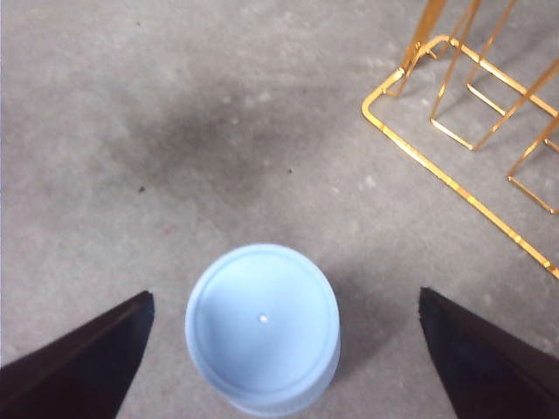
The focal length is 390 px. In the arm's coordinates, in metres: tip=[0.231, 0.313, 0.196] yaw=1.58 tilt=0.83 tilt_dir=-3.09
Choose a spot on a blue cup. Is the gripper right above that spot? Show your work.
Blue cup: pixel (263, 322)
Going straight down, the gripper lands at: (292, 333)
Error right in the image ≈ -0.013 m
Error up in the image ≈ 0.005 m
Image right, in the arm's axes = (cos(yaw), sin(yaw)) = (cos(1.58), sin(1.58)) = (-0.009, 1.000)
Image up, in the arm's axes = (-sin(yaw), cos(yaw)) = (-1.000, -0.009)
Move = error right × image right + error up × image up = -0.013 × (-0.009, 1.000) + 0.005 × (-1.000, -0.009) = (-0.005, -0.013) m
Goal = tip + move = (0.231, 0.313) + (-0.005, -0.013) = (0.226, 0.300) m
Length of the move = √((-0.005)² + (-0.013)²) = 0.014 m
Lined up (within 0.02 m)? 0.014 < 0.02, so yes
